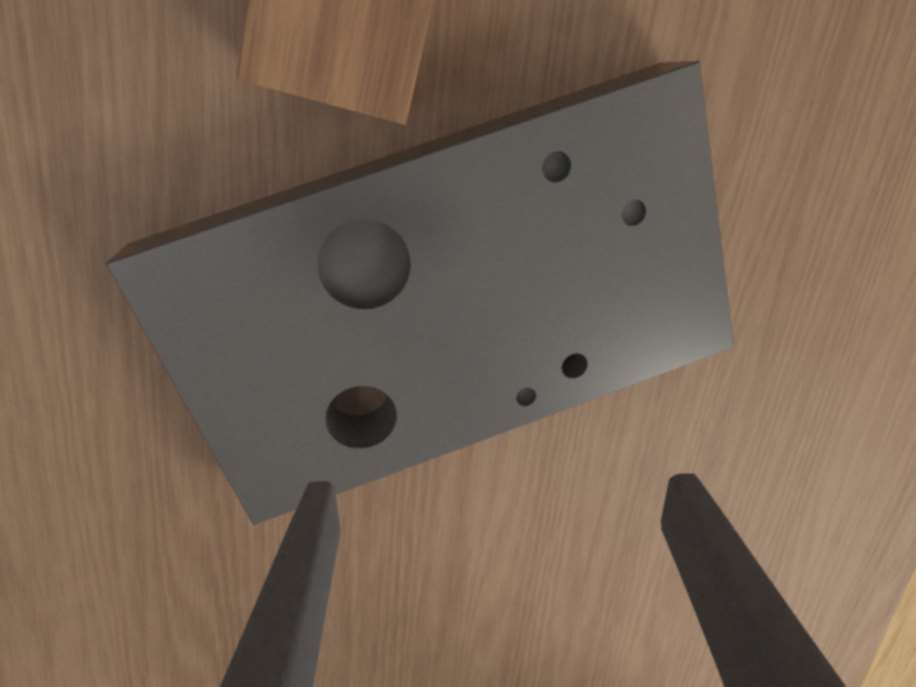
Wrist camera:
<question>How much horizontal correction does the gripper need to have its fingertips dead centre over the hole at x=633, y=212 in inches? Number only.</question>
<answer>3.2</answer>
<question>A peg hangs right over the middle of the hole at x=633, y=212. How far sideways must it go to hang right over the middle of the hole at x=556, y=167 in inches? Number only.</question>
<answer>1.3</answer>
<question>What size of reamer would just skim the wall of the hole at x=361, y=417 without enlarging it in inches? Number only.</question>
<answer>1.0</answer>
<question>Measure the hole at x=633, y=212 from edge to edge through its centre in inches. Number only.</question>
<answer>0.4</answer>
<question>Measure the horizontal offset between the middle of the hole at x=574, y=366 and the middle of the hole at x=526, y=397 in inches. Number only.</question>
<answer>0.9</answer>
